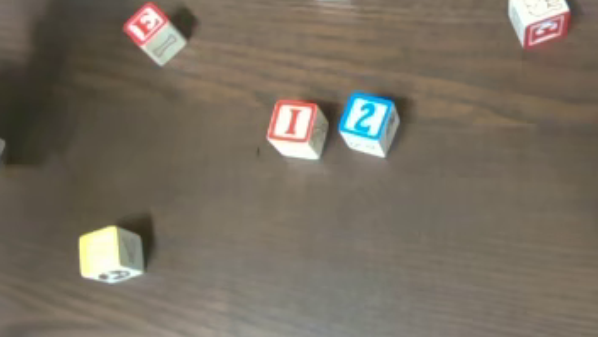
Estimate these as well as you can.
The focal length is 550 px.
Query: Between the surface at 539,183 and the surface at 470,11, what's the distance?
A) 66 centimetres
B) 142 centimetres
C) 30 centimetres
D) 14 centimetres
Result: D
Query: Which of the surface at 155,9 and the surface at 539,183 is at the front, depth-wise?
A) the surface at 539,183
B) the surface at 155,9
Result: A
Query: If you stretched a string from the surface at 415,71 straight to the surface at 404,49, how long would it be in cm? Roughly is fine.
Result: 2 centimetres
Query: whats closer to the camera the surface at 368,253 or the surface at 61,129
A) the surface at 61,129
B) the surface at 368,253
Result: B
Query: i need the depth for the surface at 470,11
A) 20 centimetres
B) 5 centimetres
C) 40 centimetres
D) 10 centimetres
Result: C
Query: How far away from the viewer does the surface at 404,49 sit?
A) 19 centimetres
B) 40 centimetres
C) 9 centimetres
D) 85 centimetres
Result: B
